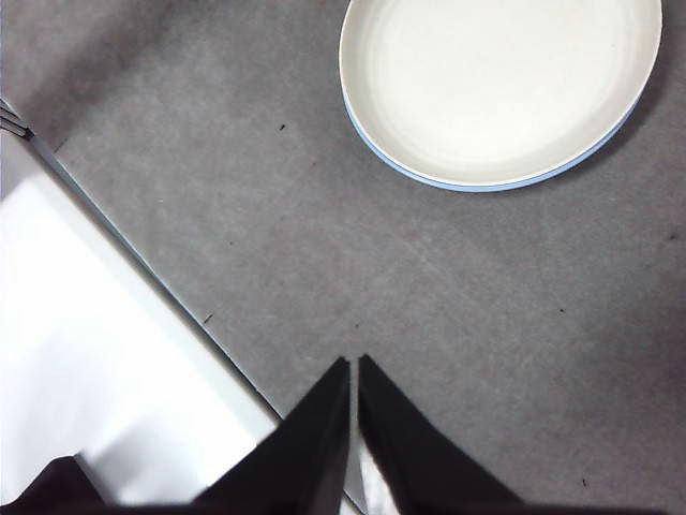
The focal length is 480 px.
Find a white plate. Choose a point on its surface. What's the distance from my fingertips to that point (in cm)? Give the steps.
Where the fingertips would meet: pixel (355, 372), depth ~ 12.3 cm
White plate: pixel (498, 81), depth ~ 33.5 cm
Ahead = object depth - fingertip depth = 33.5 - 12.3 = 21.2 cm
Right of the fingertips ~ 10.1 cm
Down from the fingertips ~ -15.0 cm
Total distance = sqrt(ahead**2 + right**2 + down**2) = sqrt(21.2**2 + 10.1**2 + (-15.0)**2) = 27.9 cm
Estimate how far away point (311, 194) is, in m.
0.360
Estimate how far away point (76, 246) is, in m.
0.399
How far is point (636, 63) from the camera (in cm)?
29.5
